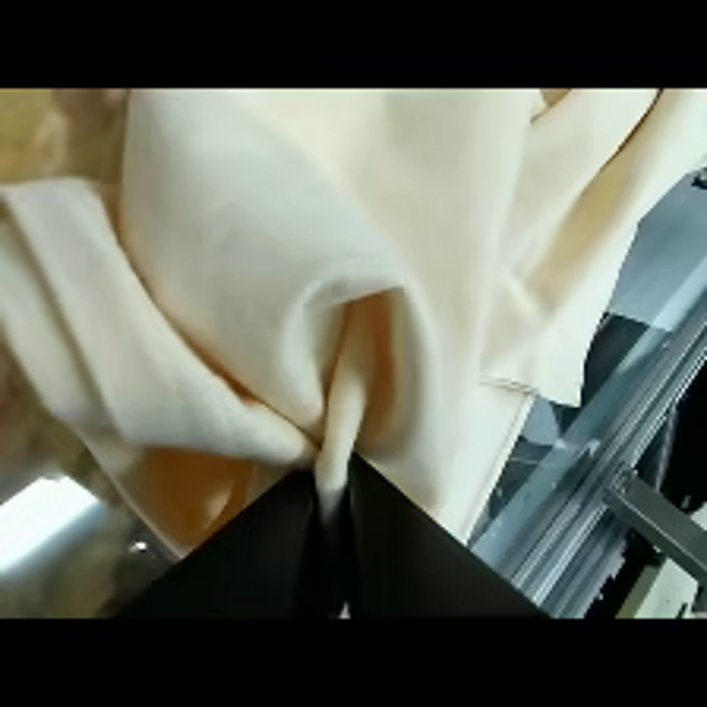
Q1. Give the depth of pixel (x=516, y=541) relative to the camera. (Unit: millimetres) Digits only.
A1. 501

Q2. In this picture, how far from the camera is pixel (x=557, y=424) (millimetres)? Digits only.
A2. 475

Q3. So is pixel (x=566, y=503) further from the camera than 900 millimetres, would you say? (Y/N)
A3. N

